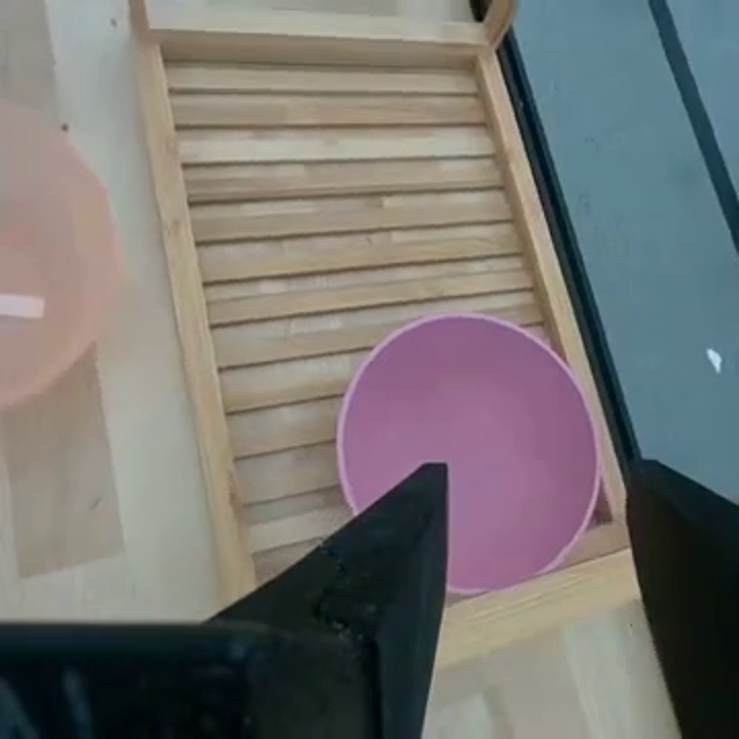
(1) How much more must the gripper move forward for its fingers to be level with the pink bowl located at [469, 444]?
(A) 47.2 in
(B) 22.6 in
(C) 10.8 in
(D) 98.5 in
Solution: C
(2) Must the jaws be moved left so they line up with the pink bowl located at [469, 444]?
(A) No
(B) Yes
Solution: B
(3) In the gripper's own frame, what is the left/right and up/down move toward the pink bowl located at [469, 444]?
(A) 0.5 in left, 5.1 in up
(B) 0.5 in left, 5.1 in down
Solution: B
